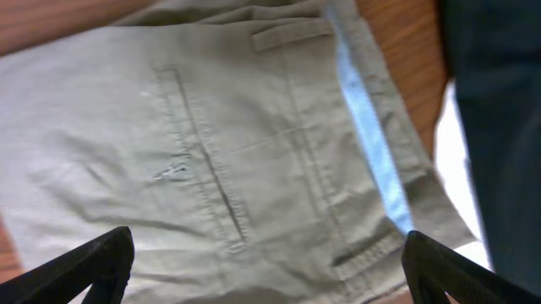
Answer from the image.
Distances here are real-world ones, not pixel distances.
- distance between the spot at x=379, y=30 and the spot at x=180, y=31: 150 mm.
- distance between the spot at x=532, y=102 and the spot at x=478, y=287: 202 mm.
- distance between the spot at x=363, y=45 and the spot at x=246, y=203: 153 mm.
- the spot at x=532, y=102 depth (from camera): 193 mm.
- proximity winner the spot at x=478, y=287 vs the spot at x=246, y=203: The spot at x=478, y=287.
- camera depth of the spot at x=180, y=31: 205 mm.
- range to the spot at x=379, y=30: 206 mm.
